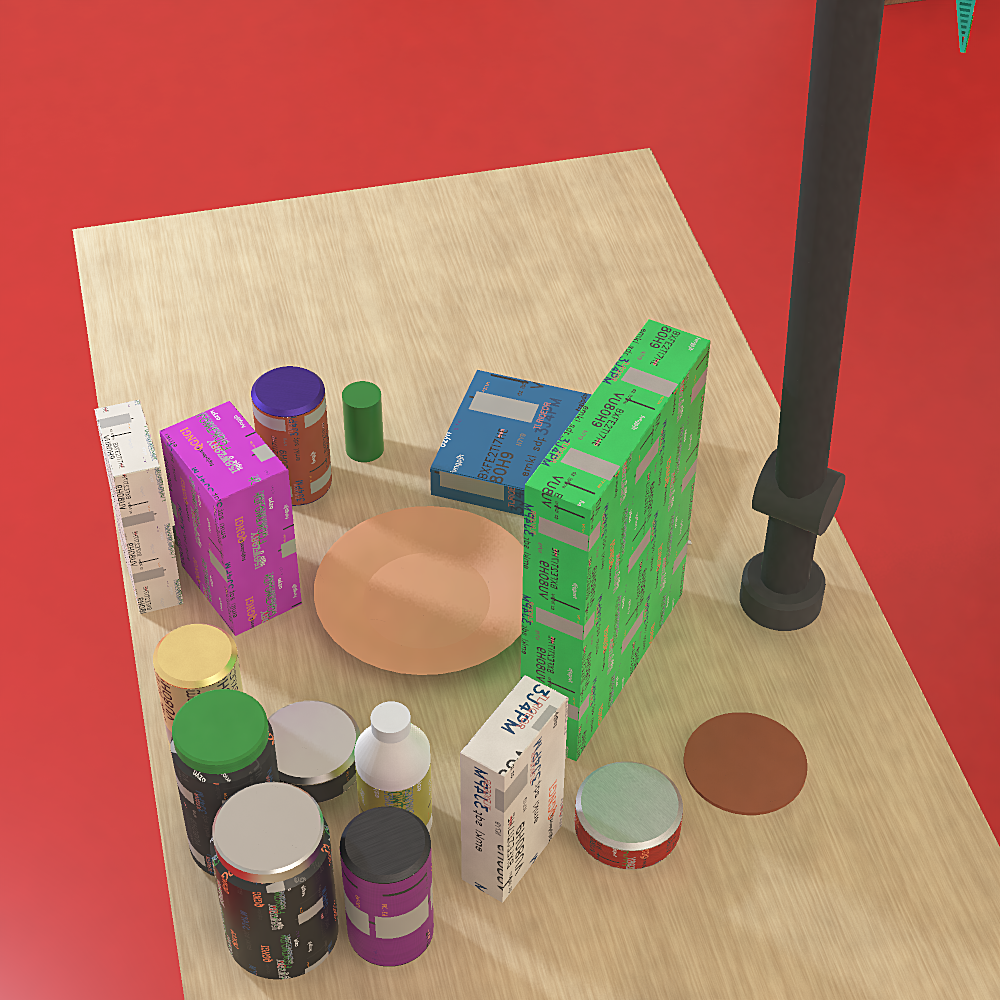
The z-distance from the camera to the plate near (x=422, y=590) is 172 centimetres.
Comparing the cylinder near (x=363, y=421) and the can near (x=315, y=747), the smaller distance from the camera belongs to the can.
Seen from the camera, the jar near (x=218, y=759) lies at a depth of 141 centimetres.
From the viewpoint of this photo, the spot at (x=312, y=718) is 158 centimetres away.
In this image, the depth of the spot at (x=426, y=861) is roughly 139 centimetres.
